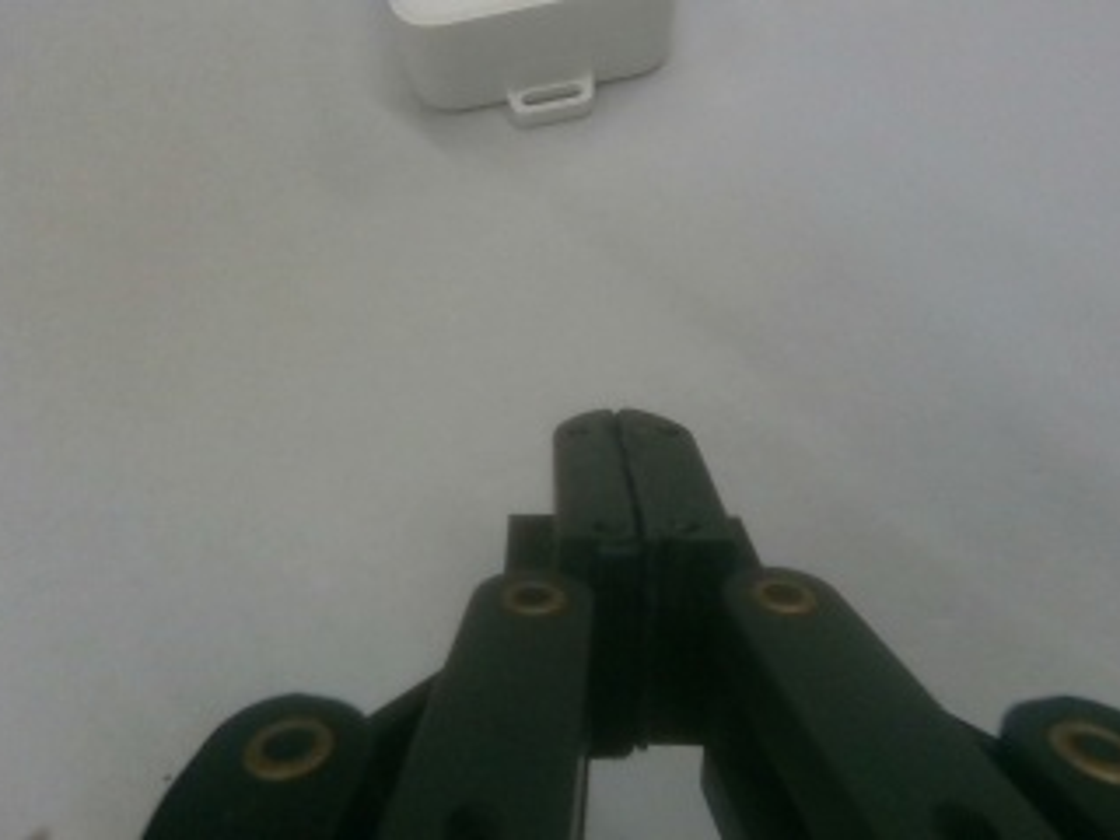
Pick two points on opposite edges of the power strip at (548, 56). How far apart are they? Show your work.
True size ≈ 6.7 cm
Endpoints: (400, 56), (666, 56)
Apparent size = 666 - 400 = 266 px
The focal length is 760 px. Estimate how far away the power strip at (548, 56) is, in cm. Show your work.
Distance from the camera = focal length × true size / apparent size = 760 × 6.7 / 266 = 19.1 cm
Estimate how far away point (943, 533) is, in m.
0.15
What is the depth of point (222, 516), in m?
0.16
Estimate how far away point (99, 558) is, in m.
0.16
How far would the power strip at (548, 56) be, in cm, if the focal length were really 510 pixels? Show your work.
Distance from the camera = focal length × true size / apparent size = 510 × 6.7 / 266 = 12.8 cm
